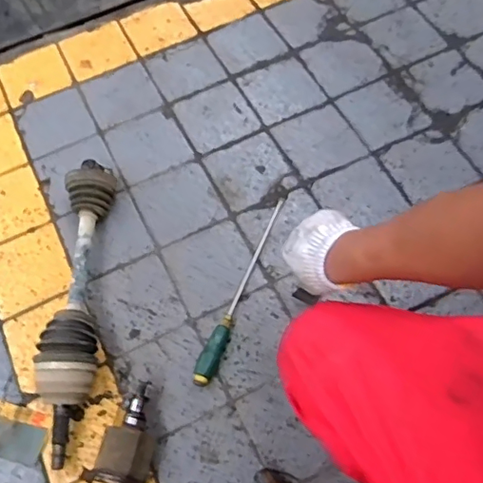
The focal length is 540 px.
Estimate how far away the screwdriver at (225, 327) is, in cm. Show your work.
Edges: (278, 199), (204, 386)
Physical size parallel to the image plane ≈ 35.2 cm
Size in pixels = √((278 − 204)² + (386 − 199)²) = 201 px
Depth = focal length × physical size ÷ size in pixels = 540 × 35.2 ÷ 201 = 94.6 cm
